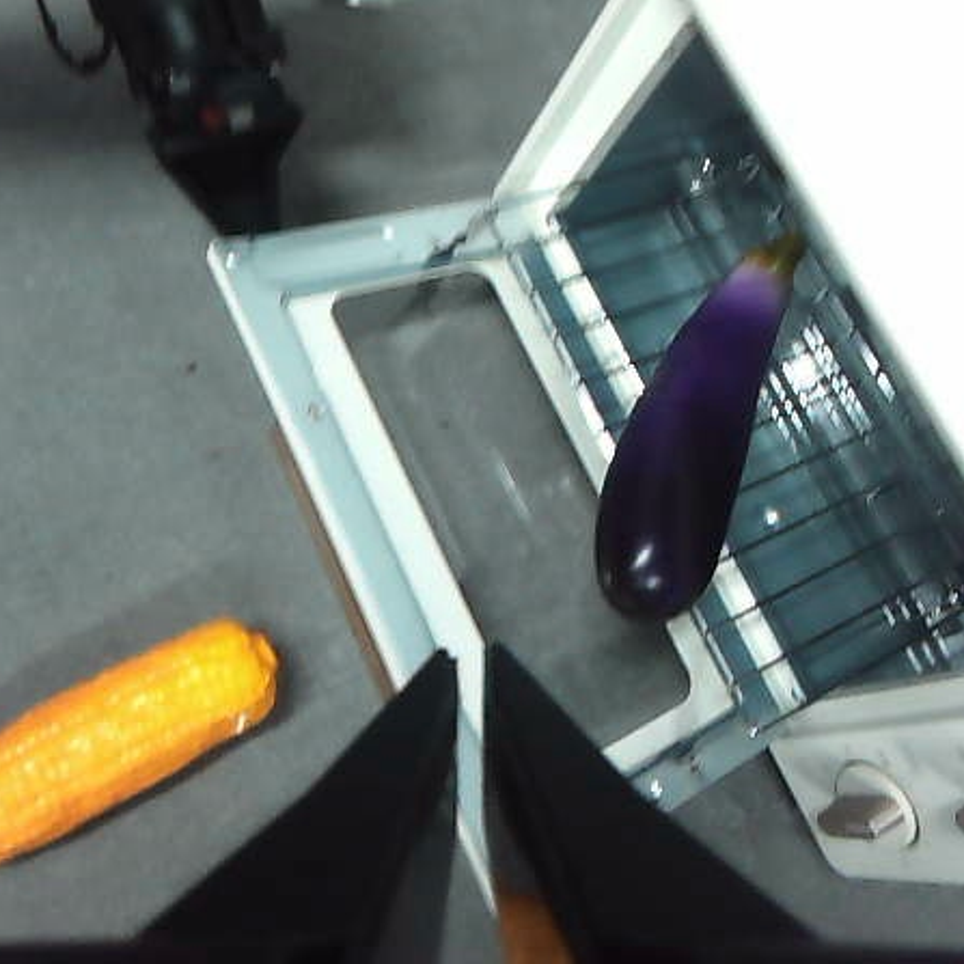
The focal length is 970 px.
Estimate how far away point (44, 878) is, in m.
0.356
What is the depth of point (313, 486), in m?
0.353
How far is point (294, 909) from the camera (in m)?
0.069
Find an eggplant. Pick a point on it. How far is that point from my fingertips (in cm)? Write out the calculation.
Where the fingertips would meet: at (473, 677), depth ≈ 12.3 cm
Eggplant: at (691, 436), depth ≈ 38.1 cm
Forward = object depth − fingertip depth = 38.1 − 12.3 = 25.8 cm
Right of the fingertips ≈ 8.7 cm
Down from the fingertips ≈ -3.2 cm
Total distance = √(forward² + right² + down²) = √(25.8² + 8.7² + (-3.2)²) = 27.4 cm
